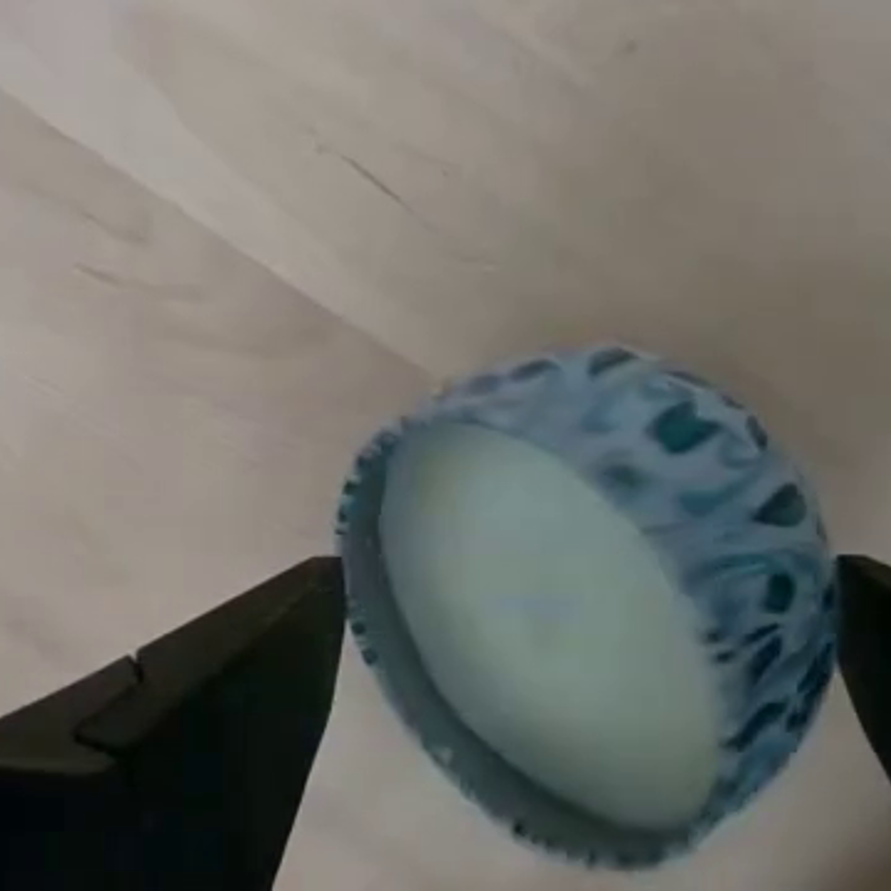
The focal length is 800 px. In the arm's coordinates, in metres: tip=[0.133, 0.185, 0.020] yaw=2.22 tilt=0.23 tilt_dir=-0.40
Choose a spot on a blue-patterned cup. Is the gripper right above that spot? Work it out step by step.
Blue-patterned cup: at (590, 617)
Going straight down, the gripper lands at: (580, 587)
Gap right in the image ≈ 0.001 m
Gap up in the image ≈ 0.000 m
Image right, in the arm's axes = (cos(yaw), sin(yaw)) = (cos(2.22), sin(2.22)) = (-0.605, 0.797)
Image up, in the arm's axes = (-sin(yaw), cos(yaw)) = (-0.797, -0.605)
Move = gap right × image right + gap up × image up = 0.001 × (-0.605, 0.797) + 0.000 × (-0.797, -0.605) = (-0.001, 0.001) m
Goal = tip + move = (0.133, 0.185) + (-0.001, 0.001) = (0.132, 0.186) m
Distance to move = √((-0.001)² + 0.001²) = 0.001 m
Lined up (within 0.02 m)? 0.001 < 0.02, so yes
